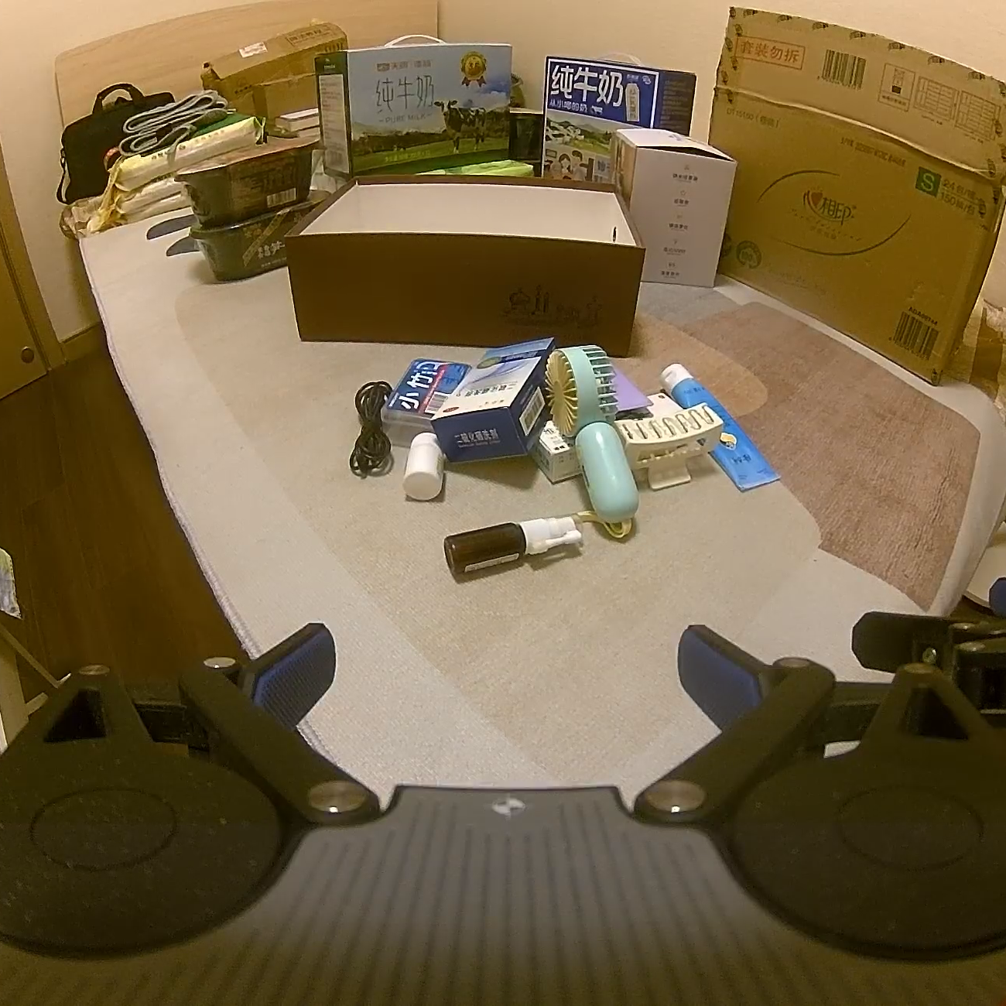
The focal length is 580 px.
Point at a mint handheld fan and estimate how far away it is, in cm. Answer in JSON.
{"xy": [597, 438], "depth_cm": 38.1}
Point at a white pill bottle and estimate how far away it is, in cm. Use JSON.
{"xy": [424, 465], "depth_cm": 39.3}
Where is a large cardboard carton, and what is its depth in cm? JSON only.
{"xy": [863, 202], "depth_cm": 52.4}
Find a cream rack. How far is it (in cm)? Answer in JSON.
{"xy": [670, 442], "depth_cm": 40.0}
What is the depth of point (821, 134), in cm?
51.9
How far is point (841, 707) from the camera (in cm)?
8.0
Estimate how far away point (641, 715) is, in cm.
29.0
